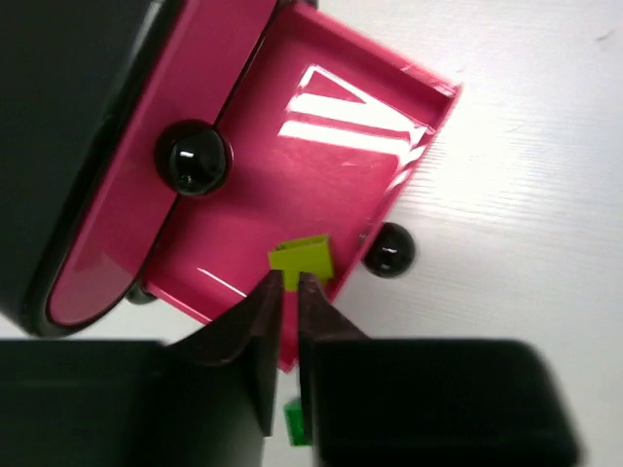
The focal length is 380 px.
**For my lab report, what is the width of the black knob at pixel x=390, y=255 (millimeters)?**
About 23 millimeters.

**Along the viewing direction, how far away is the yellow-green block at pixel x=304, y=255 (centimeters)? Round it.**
About 20 centimeters.

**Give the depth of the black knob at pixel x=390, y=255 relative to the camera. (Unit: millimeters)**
About 199 millimeters.

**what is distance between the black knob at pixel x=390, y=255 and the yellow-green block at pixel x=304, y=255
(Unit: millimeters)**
About 45 millimeters.

